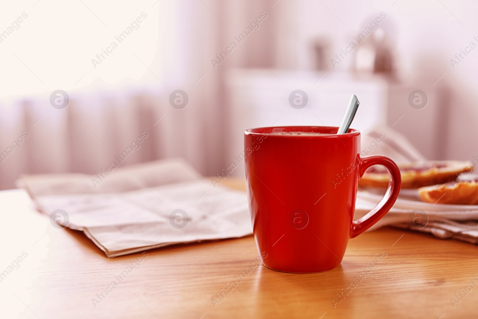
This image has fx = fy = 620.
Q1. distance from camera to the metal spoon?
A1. From the lens, the metal spoon is about 45.9 cm away.

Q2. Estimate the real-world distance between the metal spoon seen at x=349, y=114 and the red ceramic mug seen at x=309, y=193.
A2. In the real scene, the metal spoon seen at x=349, y=114 and the red ceramic mug seen at x=309, y=193 are separated by 6.9 cm, point to point.

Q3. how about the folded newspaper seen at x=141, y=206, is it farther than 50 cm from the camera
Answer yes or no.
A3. Yes

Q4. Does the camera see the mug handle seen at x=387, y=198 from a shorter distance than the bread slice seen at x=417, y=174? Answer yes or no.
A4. Yes

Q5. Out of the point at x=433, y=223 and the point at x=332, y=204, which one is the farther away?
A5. Depth comparison of the point at x=433, y=223 and the point at x=332, y=204: the farther is the point at x=433, y=223.

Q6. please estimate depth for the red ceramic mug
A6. The distance from the camera to the red ceramic mug is 43.7 cm.

